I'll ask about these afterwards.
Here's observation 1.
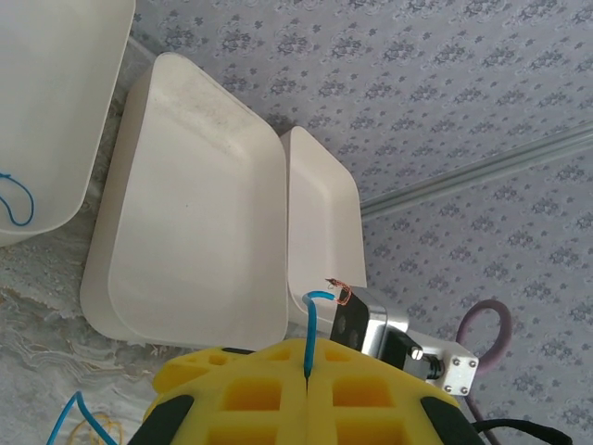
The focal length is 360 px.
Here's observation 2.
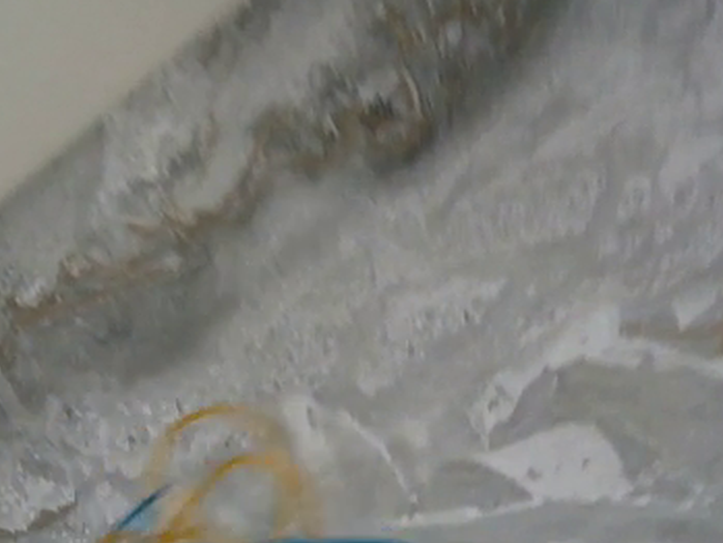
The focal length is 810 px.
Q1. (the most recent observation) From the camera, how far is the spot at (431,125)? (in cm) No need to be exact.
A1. The camera depth at the spot at (431,125) is 20 cm.

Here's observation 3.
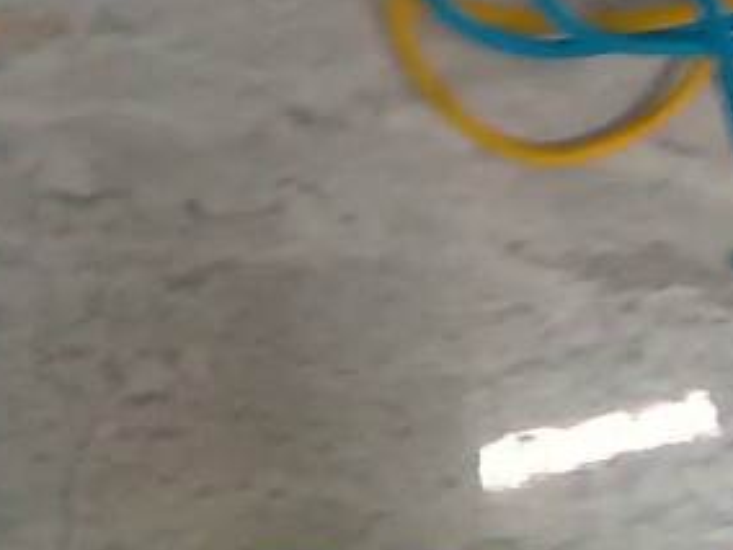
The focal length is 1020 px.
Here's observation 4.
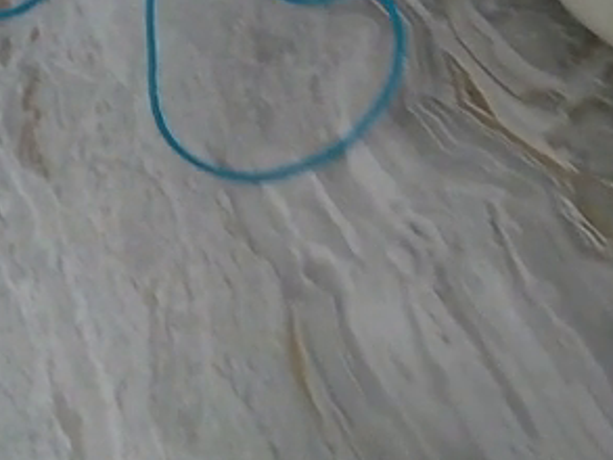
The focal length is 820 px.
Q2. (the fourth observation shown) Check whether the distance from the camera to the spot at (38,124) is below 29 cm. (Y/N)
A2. Y

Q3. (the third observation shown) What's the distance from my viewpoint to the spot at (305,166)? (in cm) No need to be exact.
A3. The spot at (305,166) lies at roughly 10 cm from the camera.

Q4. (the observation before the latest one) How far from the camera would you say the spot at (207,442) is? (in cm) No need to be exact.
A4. The distance from the camera to the spot at (207,442) is 10 cm.

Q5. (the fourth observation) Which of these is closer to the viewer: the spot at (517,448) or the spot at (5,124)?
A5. The spot at (517,448) and the spot at (5,124) differ in depth, and the closer of them is the spot at (517,448).

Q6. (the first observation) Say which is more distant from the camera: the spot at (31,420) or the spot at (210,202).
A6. Of the spot at (31,420) and the spot at (210,202), the more remote from the camera is the spot at (210,202).

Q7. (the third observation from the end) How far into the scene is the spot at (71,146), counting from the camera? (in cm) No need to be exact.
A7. From where the picture was taken, the spot at (71,146) is about 24 cm away.

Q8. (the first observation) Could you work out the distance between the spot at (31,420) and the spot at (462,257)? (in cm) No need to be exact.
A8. The actual distance between the spot at (31,420) and the spot at (462,257) is close to 83 cm.

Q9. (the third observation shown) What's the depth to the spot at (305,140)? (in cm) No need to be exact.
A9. The estimated depth of the spot at (305,140) from the camera is 10 cm.

